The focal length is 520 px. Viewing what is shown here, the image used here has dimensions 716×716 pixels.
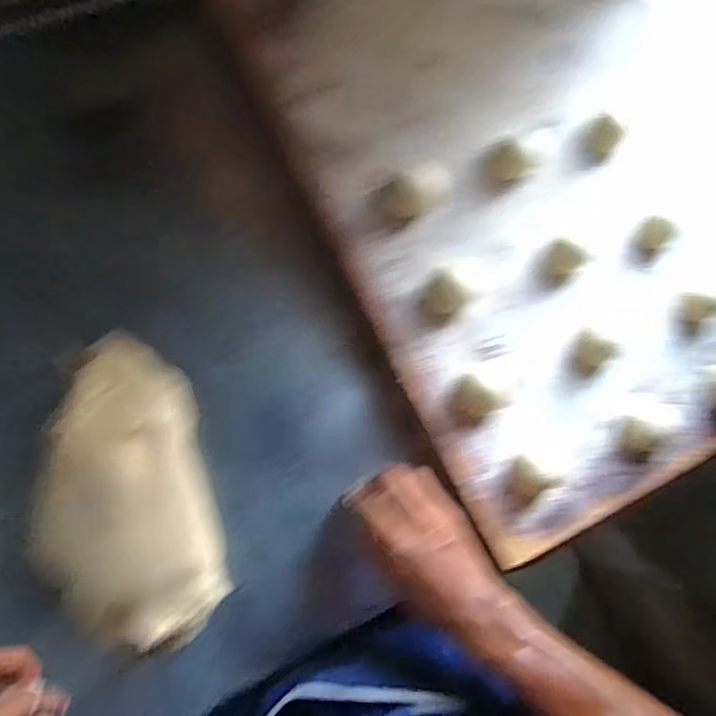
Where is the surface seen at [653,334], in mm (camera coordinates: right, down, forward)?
(285, -21, 475)

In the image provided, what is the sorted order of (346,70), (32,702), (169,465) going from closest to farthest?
(32,702) < (169,465) < (346,70)

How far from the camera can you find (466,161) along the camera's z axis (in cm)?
48.5

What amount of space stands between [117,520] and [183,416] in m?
0.097

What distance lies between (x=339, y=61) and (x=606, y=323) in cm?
35.6

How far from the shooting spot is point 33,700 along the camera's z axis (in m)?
0.331

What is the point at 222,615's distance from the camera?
0.450m

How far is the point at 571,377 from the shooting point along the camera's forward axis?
46.1 centimetres

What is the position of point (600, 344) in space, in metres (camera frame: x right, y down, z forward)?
(0.227, -0.011, 0.464)

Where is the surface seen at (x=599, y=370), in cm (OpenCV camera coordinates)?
(22.5, 1.3, 46.1)

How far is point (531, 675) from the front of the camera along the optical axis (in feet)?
1.118

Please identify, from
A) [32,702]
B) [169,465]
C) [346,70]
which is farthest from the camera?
[346,70]

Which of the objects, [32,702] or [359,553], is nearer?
[32,702]

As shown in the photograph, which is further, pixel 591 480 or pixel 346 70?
pixel 346 70

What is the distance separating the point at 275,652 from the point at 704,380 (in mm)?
466

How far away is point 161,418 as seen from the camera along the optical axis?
0.446 metres

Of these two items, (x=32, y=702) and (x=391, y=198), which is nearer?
(x=32, y=702)

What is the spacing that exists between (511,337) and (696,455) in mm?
208

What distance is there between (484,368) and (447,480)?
0.106m

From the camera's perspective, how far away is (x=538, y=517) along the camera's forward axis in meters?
0.435

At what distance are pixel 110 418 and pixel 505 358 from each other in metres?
0.338

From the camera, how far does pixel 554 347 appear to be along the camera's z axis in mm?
466

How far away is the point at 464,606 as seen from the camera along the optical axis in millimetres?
363
